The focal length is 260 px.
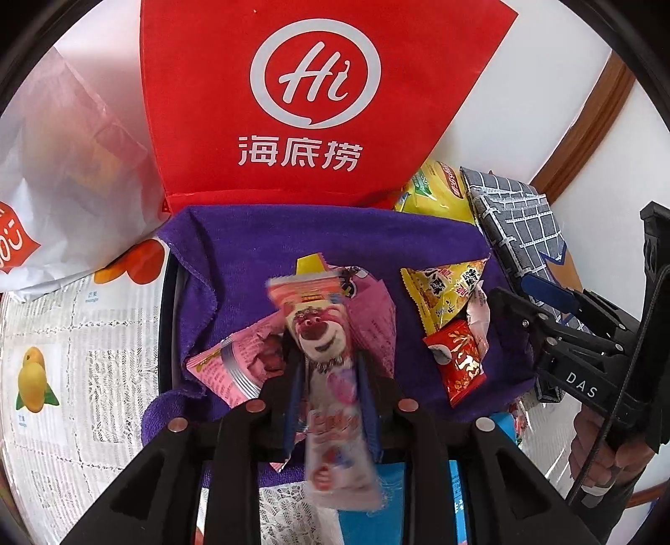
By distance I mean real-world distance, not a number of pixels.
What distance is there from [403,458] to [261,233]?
0.675 ft

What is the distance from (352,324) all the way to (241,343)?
64 mm

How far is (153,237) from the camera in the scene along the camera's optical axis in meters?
0.21

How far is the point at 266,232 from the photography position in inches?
8.74

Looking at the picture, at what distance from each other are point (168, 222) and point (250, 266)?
3.25 inches

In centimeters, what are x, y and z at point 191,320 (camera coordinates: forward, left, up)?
(16.7, 10.0, -2.1)

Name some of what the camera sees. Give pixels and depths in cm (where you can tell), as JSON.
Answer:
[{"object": "pink bear snack packet", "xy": [327, 348], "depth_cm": 11.0}, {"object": "purple cloth", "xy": [260, 239], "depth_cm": 22.2}, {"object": "red paper bag", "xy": [293, 105], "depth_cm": 13.7}, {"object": "white plastic bag", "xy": [63, 176]}]

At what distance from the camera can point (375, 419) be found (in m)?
0.07

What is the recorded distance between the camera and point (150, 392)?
14.8cm

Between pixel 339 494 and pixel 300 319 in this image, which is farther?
pixel 300 319

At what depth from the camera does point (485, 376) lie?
0.21 meters

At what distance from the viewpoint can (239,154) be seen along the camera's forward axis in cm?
16.3

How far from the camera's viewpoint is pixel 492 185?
312mm

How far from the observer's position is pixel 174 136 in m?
0.13

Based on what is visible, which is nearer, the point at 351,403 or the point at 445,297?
the point at 351,403

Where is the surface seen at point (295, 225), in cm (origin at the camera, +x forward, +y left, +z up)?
(22.7, 3.1, 6.0)

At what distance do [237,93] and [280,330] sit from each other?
0.506 ft

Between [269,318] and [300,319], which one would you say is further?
[269,318]
